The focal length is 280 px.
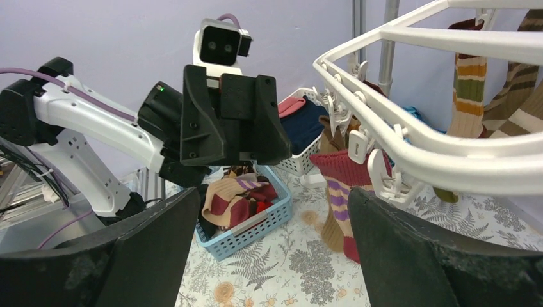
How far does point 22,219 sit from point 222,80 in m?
0.949

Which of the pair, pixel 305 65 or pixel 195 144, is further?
pixel 305 65

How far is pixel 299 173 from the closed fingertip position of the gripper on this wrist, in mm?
575

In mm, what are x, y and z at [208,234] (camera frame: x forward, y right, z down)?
(616, -146, 173)

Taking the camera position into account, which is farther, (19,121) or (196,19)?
(196,19)

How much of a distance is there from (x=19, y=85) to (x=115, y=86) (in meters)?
0.408

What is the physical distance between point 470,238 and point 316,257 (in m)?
0.517

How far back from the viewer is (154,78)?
0.760 metres

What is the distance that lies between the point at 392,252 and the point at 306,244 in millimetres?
518

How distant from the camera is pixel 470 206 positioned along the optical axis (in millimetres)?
575

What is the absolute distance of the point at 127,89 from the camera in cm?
75.3

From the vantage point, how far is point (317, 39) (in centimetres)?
83.8

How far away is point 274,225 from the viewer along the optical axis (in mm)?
614

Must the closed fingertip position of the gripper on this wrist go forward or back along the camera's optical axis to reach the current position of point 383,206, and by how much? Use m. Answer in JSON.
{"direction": "back", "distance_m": 0.042}

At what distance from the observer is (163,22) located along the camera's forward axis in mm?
688

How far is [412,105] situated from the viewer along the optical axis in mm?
758

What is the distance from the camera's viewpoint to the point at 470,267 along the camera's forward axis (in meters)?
0.055

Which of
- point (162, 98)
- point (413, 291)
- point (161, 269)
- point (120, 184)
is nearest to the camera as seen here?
point (413, 291)

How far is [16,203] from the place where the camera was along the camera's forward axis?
2.951ft

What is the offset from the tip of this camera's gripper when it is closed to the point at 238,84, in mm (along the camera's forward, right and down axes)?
(127, -35, -90)

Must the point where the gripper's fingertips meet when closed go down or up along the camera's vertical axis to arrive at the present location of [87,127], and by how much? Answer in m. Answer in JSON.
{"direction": "up", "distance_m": 0.059}

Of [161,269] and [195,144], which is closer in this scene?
[161,269]

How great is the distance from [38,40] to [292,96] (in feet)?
2.169

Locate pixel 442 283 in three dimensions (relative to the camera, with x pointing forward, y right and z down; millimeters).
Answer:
(65, 40, 30)

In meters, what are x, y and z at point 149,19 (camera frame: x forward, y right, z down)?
(0.674, -0.306, -0.337)

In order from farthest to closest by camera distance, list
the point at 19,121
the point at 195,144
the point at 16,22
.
the point at 16,22, the point at 19,121, the point at 195,144

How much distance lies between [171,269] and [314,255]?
1.626ft
